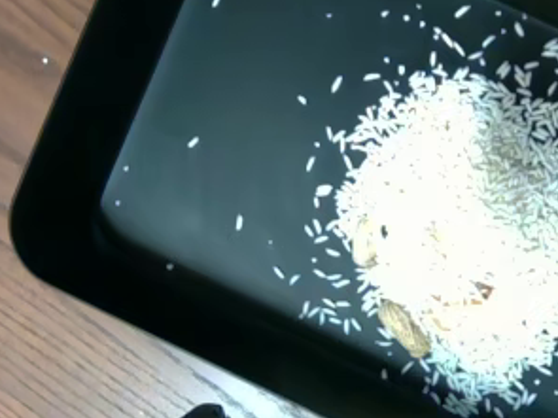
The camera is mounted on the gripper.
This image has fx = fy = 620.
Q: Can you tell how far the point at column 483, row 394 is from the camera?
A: I'd say 0.251 meters.
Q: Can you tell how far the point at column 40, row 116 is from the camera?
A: I'd say 0.301 meters.
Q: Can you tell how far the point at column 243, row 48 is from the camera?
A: I'd say 0.273 meters.
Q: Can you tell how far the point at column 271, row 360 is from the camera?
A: I'd say 0.258 meters.
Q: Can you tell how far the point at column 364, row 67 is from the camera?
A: I'd say 0.259 meters.
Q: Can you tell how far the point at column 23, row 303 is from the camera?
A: I'd say 0.308 meters.
